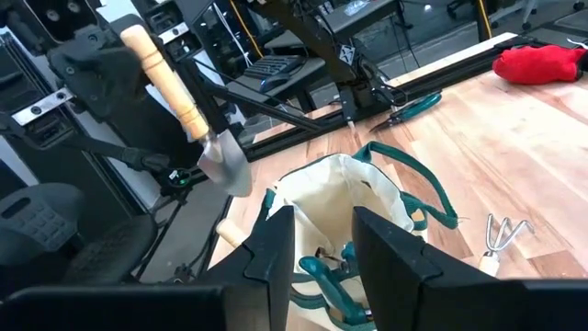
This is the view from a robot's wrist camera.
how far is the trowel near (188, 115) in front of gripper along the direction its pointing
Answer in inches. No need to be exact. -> 6 in
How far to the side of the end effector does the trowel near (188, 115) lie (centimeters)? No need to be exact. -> 10 cm to the left
